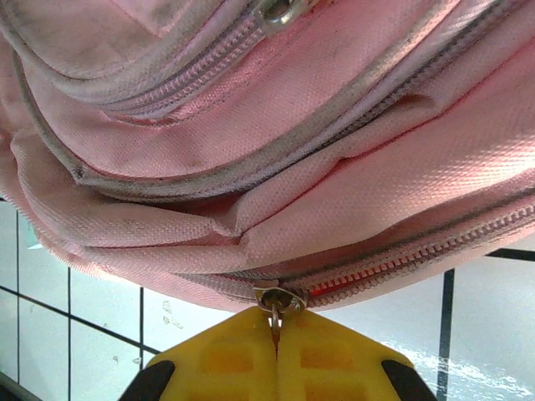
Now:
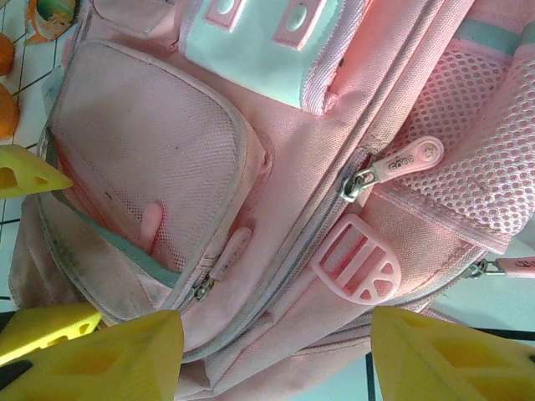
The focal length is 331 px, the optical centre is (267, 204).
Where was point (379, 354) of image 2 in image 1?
on the gripper
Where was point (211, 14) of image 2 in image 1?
out of view
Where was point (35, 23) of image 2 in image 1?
out of view
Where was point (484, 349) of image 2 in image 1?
on the gripper
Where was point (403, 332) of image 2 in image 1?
on the gripper
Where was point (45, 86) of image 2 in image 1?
out of view
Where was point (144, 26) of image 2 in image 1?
out of view
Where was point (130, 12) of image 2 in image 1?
out of view
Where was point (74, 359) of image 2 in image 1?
on the gripper
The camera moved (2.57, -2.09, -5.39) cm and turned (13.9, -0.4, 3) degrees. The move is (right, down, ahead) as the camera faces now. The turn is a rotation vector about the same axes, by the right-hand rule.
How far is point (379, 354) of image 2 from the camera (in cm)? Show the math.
In image 1: it moves with the camera, so can't triangulate
Depth ≈ 8.6 cm
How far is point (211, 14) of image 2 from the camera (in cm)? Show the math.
In image 1: out of view, so can't triangulate
Depth ≈ 19.4 cm
